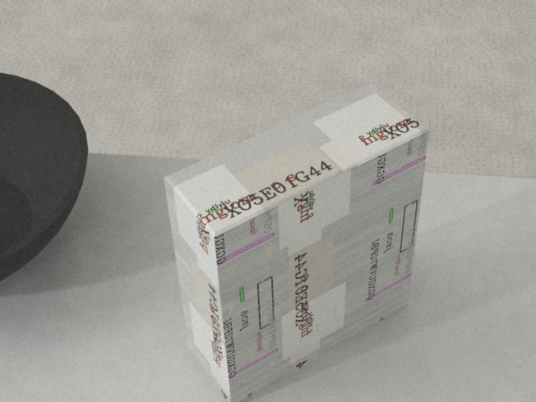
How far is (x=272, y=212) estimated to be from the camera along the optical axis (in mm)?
268

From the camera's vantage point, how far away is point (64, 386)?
329 mm

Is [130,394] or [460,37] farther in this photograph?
[460,37]

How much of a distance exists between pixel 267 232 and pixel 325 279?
0.041 m

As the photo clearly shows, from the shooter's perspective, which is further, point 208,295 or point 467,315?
point 467,315

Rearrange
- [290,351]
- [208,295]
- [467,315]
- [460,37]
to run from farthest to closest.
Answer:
[460,37]
[467,315]
[290,351]
[208,295]

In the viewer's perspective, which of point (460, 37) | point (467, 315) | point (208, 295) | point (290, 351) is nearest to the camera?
point (208, 295)

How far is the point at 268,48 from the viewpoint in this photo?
1.658 metres

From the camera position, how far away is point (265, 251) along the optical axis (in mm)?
277

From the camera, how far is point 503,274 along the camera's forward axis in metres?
0.359

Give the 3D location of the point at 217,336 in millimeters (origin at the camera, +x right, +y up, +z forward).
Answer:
(-16, -43, 299)

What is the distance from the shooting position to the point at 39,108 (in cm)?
38.9

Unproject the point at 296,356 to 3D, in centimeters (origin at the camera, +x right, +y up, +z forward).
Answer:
(1.0, -5.3, 32.5)

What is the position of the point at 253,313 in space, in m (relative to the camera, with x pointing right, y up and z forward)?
(-0.005, -0.035, 0.293)

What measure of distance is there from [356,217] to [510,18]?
150.4 centimetres

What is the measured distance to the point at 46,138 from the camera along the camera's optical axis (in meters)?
0.389

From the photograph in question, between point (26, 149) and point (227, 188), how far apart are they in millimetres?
153

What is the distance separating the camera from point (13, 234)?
37.5cm

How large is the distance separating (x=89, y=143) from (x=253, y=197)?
126.4 cm

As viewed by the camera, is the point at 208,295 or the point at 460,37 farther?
the point at 460,37

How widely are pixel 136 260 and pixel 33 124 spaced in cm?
7.6

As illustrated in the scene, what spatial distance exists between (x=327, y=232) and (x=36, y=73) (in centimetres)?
142.1

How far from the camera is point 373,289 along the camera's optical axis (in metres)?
0.327
